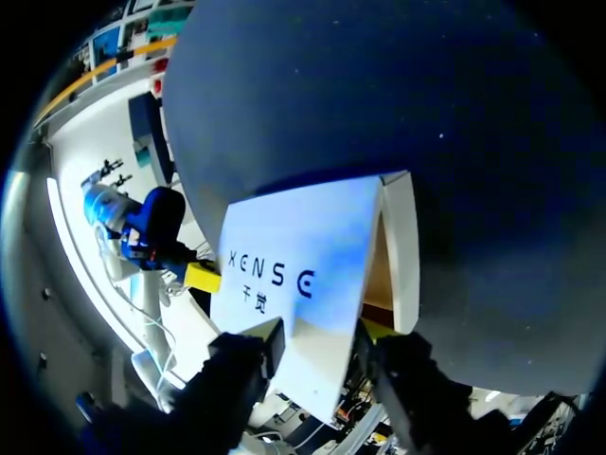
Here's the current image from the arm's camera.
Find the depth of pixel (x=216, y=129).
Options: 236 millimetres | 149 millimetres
236 millimetres
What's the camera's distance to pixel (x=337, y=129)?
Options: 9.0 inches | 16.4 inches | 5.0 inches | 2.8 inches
5.0 inches
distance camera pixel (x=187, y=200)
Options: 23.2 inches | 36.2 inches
23.2 inches
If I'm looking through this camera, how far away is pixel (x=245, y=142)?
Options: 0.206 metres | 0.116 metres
0.206 metres
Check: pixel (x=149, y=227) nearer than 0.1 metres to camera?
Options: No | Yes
No
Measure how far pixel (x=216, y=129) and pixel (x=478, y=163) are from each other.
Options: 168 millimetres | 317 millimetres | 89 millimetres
317 millimetres
